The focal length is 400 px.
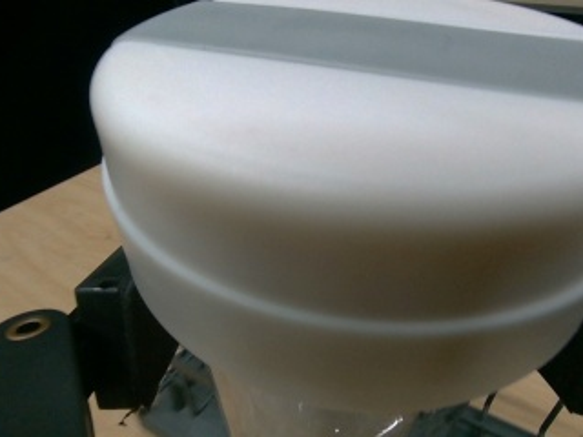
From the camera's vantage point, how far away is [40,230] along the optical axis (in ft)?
1.391

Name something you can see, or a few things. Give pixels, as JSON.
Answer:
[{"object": "jar", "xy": [379, 182]}]

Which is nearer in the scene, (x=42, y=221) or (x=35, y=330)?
(x=35, y=330)

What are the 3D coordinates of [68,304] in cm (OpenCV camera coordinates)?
(-18.8, 7.3, 33.6)

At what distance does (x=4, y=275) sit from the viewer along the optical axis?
0.365 m

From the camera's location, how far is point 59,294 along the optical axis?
0.347 metres

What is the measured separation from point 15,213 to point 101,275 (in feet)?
1.525

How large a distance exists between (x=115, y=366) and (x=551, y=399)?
296 millimetres

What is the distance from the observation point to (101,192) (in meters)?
0.487

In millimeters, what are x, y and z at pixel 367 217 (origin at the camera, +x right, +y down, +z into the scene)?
(7, 0, 39)

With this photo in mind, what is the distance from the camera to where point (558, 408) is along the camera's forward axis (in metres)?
0.255

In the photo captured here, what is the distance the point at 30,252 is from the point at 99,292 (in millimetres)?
396

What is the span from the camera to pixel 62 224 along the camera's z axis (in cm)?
43.2

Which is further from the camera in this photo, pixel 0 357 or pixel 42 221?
pixel 42 221

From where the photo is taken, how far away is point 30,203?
466 millimetres

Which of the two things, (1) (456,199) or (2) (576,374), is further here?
(2) (576,374)

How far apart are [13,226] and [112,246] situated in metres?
0.123

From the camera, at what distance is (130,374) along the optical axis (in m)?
0.073
